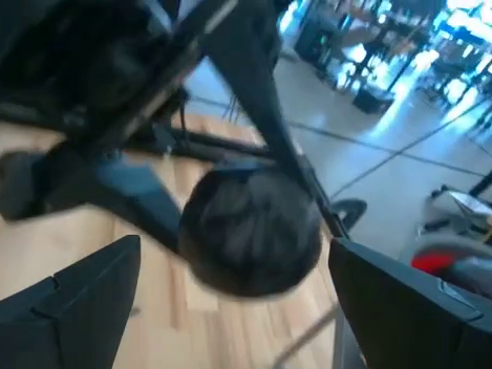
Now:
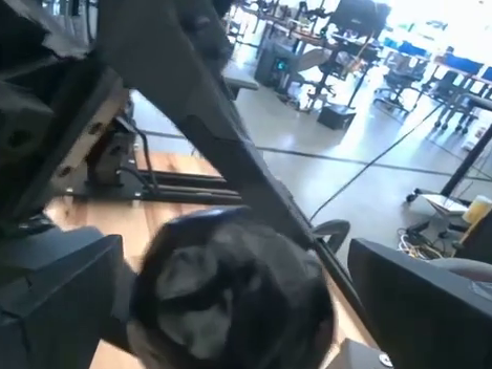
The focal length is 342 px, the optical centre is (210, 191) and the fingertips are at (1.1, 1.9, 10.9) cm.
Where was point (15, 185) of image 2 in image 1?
[101, 124]
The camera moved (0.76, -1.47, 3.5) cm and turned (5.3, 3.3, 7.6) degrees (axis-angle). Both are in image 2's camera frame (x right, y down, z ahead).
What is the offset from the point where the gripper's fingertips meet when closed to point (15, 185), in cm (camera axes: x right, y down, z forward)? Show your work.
Match in image 1: (101, 124)
Lens distortion: small
With the camera's turn undone = (101, 124) rotated by (-5.3, -3.3, -7.6) degrees = (74, 172)
Disparity in x = 74 - 15 = 59 px
Pixels from centre = 74 - 210 = -136 px
Depth = (focal length × move right - pixels from centre × move ahead) / disparity = (342 × 0.76 - (-136) × 3.5) / 59 = (259.92 - (-476)) / 59 = 735.92 / 59 = 12.5 cm
Right of the camera = (x - centre x) × depth / focal length = (15 - 210) × 12.5 / 342 = -7.1 cm
Down from the camera = (y - centre y) × depth / focal length = (185 - 191) × 12.5 / 342 = -0.2 cm
Offset = (right, down, depth) - fingertips = (-7.1, -0.2, 12.5) - (1.1, 1.9, 10.9) = (-8.2, -2.1, 1.6) cm
Between the fingers? no
